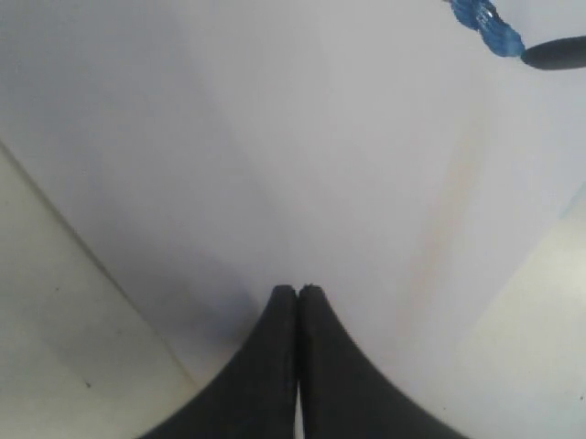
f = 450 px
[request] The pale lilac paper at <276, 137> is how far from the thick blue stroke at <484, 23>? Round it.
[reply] 10 cm
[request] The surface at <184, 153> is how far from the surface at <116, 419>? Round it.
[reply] 6 cm
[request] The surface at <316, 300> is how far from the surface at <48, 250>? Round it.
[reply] 6 cm
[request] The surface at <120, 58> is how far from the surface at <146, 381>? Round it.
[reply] 8 cm
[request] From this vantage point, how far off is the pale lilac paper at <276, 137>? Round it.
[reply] 12 cm
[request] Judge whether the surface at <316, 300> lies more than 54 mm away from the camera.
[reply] Yes
